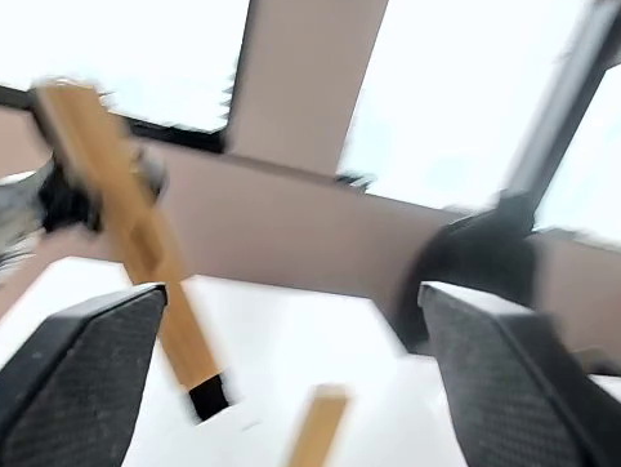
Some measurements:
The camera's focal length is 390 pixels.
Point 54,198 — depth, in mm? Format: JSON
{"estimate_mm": 268}
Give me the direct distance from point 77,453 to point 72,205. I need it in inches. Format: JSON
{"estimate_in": 8.9}
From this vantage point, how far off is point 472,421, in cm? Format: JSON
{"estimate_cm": 7.6}
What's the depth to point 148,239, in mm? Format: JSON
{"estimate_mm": 258}
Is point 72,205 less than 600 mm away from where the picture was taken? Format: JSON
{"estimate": true}
